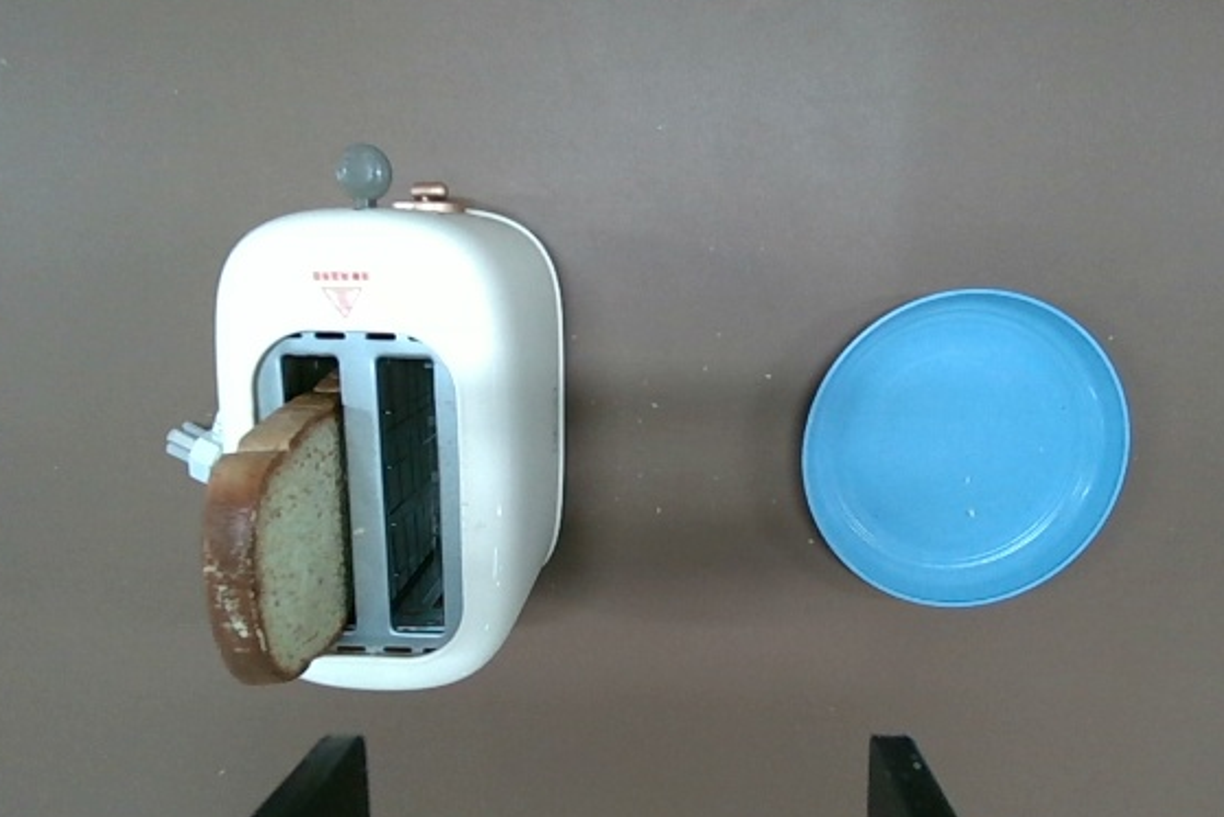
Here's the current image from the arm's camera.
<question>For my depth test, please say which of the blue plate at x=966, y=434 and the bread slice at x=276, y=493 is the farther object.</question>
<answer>the blue plate</answer>
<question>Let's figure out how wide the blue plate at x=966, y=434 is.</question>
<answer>197mm</answer>
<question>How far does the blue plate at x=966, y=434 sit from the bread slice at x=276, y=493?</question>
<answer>392mm</answer>
